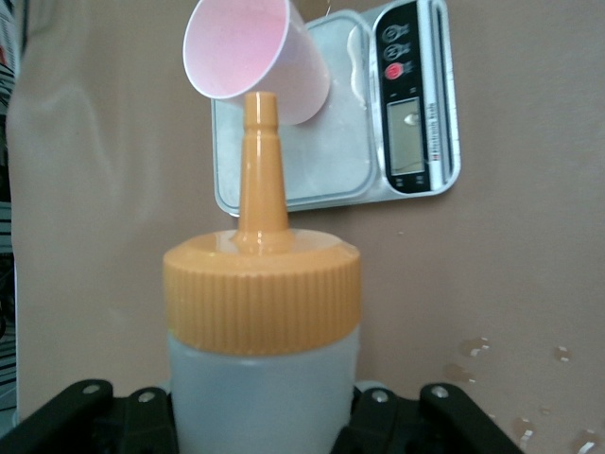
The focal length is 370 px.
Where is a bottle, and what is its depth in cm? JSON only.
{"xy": [263, 295], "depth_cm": 7.9}
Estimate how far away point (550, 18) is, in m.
0.244
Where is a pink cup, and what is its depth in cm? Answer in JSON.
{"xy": [244, 46], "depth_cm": 23.5}
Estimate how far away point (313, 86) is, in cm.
24.8
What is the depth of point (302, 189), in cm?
28.4
